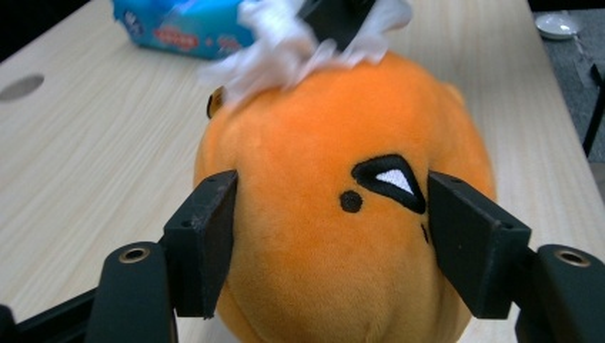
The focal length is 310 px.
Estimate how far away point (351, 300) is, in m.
0.075
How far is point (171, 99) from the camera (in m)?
0.284
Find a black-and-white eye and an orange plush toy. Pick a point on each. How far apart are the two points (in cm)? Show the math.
Black-and-white eye: at (383, 175), depth ≈ 8.4 cm
Orange plush toy: at (333, 142), depth ≈ 8.5 cm
Offset across the image ≈ 1.6 cm
Depth offset = 8.5 - 8.4 = 0.1 cm
Total distance = √(offset across the image² + depth offset²) = √(1.6² + 0.1²) = 1.6 cm
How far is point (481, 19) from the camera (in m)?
0.289
